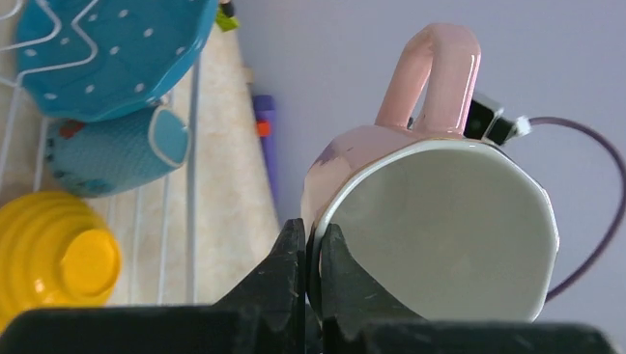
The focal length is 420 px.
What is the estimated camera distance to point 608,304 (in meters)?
0.74

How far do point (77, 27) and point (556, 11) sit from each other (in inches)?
27.16

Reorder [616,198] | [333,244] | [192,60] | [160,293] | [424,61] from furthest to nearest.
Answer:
[616,198] → [160,293] → [192,60] → [424,61] → [333,244]

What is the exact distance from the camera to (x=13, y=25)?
378 mm

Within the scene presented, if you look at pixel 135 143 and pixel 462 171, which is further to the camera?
pixel 135 143

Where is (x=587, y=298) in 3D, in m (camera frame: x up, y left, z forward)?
(-0.221, -0.498, 0.746)

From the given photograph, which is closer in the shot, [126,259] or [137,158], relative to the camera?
[137,158]

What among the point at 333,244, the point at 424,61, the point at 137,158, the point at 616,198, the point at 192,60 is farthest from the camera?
the point at 616,198

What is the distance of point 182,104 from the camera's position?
59.2 centimetres

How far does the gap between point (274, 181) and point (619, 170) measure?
2.029ft

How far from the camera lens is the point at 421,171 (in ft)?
0.57

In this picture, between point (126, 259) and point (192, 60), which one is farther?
point (126, 259)

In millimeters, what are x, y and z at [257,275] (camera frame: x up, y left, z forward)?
(-22, 13, 94)

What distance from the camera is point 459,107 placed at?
0.452 ft

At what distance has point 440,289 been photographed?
0.17 metres

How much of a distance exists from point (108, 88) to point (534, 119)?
0.66 m

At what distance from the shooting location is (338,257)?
0.11 m

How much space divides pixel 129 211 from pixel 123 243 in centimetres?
3.7

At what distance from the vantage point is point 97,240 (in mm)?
338

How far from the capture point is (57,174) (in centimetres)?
36.4

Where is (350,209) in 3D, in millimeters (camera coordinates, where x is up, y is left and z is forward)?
(-15, -16, 186)

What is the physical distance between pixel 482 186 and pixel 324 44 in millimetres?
697

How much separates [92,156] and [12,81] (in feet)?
0.35
